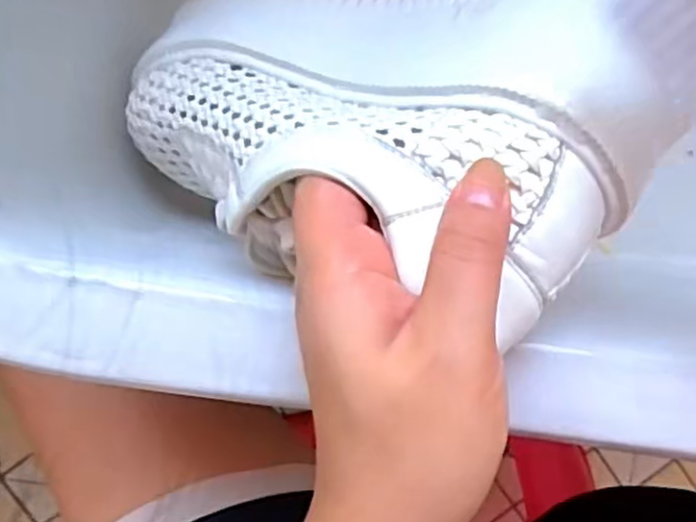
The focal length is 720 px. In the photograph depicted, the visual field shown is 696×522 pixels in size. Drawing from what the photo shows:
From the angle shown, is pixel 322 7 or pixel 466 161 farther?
pixel 322 7

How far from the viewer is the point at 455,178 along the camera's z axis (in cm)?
21.2

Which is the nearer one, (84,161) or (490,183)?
(490,183)

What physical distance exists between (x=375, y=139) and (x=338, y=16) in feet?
0.303

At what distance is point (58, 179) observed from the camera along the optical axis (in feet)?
1.055

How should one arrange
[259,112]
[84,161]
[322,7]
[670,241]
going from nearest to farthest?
[259,112] → [322,7] → [84,161] → [670,241]

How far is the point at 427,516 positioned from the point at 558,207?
97 millimetres

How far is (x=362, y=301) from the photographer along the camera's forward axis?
197mm

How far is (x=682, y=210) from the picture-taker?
418 millimetres

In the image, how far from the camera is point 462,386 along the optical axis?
0.598ft

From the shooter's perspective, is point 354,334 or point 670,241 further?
point 670,241

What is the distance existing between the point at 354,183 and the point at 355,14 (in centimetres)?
10.2

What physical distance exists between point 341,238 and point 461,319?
0.043 metres

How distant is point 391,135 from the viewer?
0.722ft

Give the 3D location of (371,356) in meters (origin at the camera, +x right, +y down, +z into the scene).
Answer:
(0.007, 0.025, 0.192)

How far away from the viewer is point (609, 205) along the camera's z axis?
226mm

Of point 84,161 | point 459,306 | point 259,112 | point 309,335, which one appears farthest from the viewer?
point 84,161

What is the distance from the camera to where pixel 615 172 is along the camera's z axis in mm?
218

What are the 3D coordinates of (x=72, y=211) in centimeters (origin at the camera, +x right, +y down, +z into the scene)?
(-11.5, -2.1, 32.4)

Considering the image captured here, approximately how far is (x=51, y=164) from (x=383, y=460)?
208 millimetres

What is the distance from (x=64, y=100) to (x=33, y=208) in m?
0.052

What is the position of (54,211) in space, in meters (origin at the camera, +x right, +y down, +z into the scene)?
(-0.118, -0.020, 0.314)

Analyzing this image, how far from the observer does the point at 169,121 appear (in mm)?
311
